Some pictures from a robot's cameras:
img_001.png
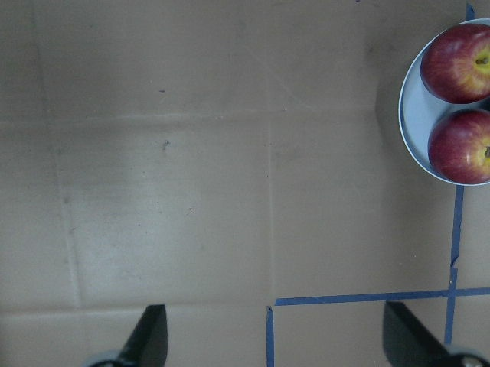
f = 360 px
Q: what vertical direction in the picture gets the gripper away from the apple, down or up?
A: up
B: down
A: B: down
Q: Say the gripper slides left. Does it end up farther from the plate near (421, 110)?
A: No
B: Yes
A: B: Yes
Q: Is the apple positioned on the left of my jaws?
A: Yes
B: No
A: B: No
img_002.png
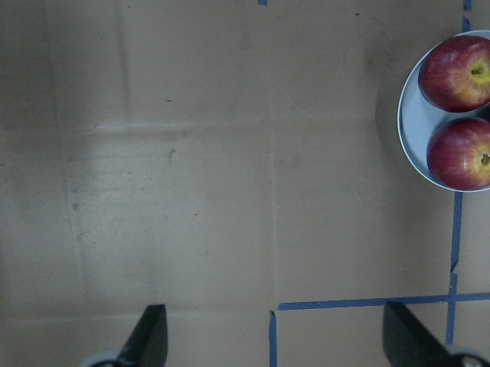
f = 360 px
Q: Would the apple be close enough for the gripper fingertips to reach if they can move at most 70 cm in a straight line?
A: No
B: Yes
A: B: Yes
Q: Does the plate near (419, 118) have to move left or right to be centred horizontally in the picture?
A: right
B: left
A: B: left
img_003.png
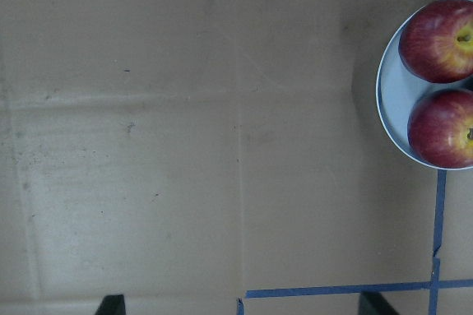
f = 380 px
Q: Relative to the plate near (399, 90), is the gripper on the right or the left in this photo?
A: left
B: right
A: A: left
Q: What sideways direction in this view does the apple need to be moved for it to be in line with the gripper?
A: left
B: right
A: A: left
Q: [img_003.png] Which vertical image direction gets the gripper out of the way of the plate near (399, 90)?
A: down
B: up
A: A: down
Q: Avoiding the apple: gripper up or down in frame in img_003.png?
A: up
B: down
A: B: down
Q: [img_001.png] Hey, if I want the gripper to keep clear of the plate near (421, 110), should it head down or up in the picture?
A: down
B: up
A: A: down
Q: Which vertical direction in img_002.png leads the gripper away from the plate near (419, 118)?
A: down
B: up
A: A: down
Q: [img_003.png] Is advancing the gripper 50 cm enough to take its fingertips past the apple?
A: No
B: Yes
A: B: Yes
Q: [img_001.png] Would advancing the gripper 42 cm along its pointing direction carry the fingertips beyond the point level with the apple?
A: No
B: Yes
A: B: Yes
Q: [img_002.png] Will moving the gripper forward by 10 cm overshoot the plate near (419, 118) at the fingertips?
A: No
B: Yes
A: A: No
